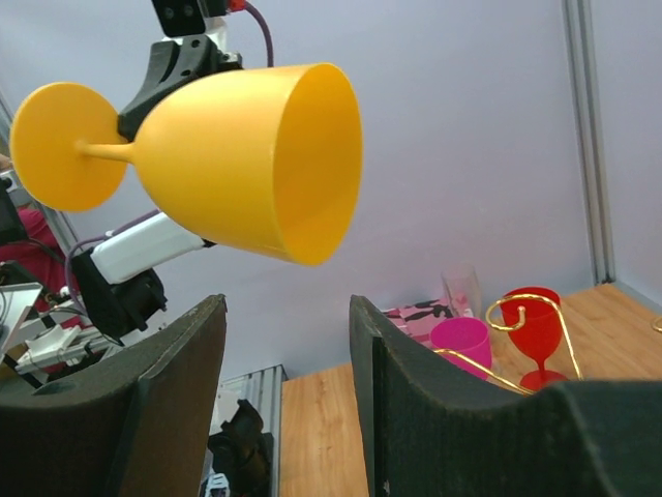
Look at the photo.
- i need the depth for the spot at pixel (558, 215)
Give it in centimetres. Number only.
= 93.1
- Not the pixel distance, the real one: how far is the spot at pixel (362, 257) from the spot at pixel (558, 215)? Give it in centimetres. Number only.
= 40.6
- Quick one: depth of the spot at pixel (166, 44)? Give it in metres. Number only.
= 0.351
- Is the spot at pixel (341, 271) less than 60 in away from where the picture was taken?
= Yep
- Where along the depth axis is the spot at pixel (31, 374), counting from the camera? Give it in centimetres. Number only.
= 141.6
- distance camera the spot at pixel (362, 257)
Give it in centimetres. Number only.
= 93.2
